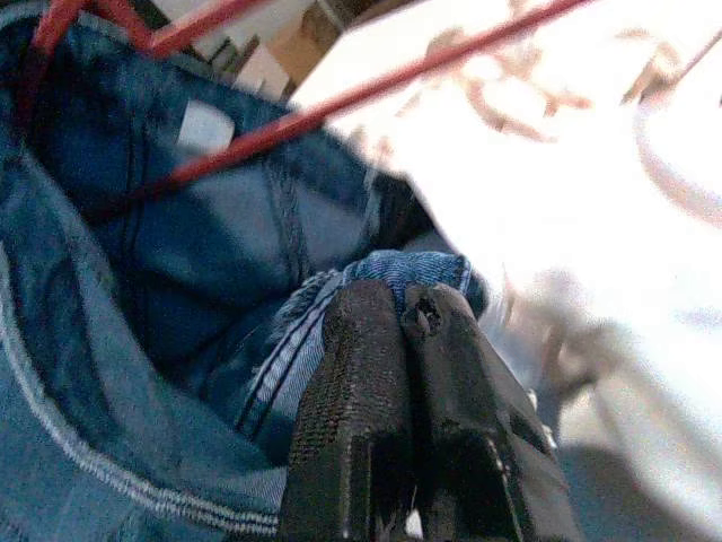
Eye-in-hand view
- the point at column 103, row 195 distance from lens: 7.7 in
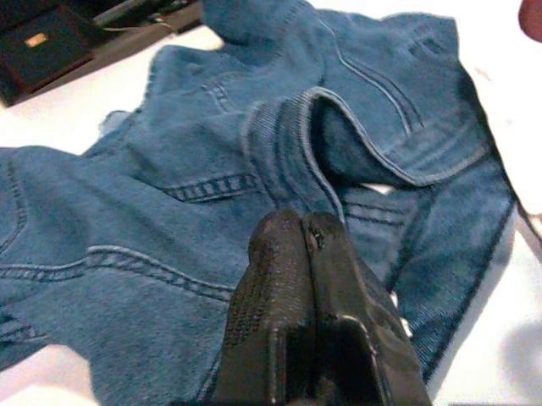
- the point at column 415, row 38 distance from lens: 9.3 in
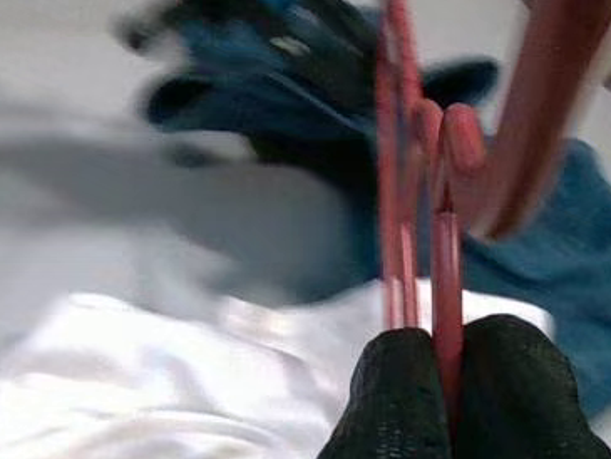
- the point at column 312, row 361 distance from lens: 10.0 in
